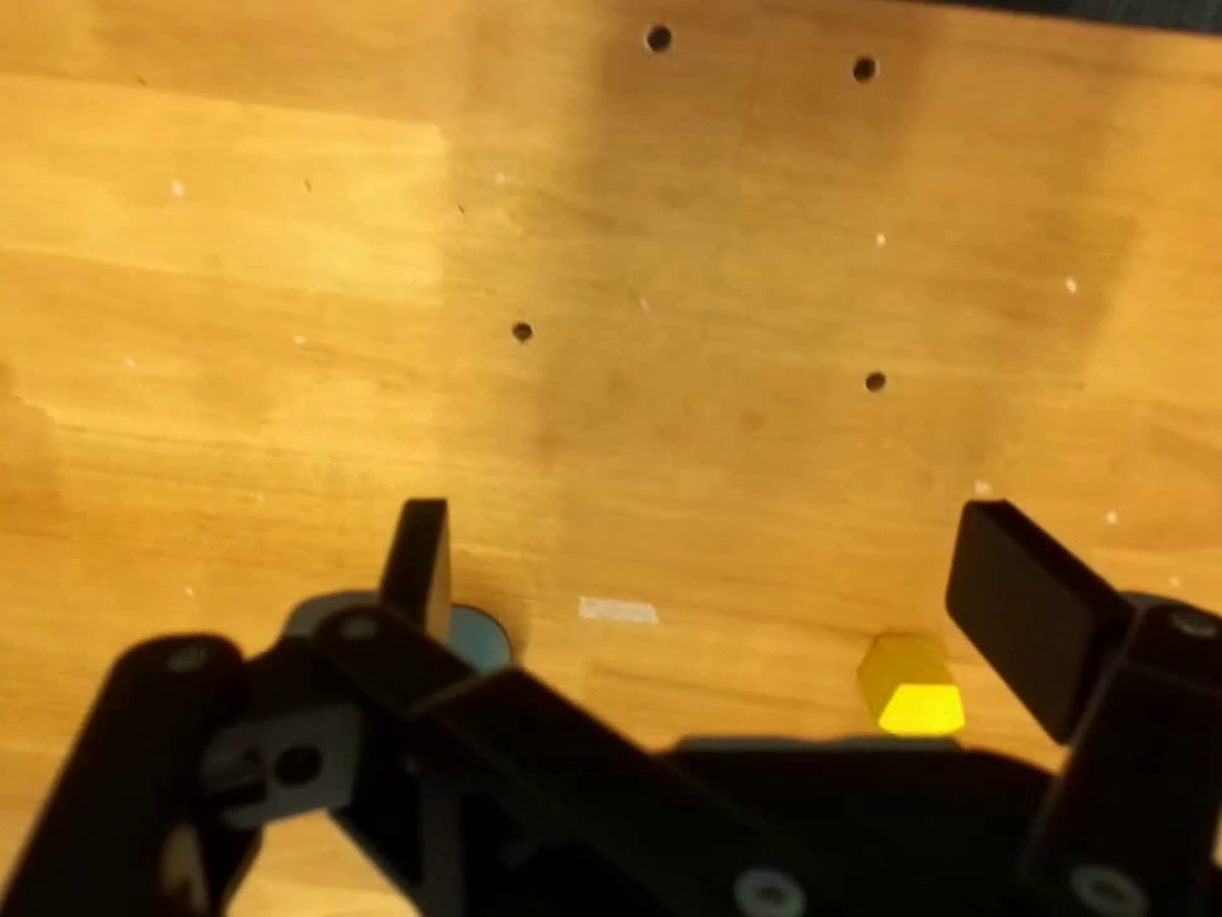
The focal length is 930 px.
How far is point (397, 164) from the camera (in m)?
0.40
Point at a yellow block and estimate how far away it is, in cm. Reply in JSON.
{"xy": [908, 685], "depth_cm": 45.1}
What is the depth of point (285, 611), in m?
0.50
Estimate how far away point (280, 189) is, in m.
0.41
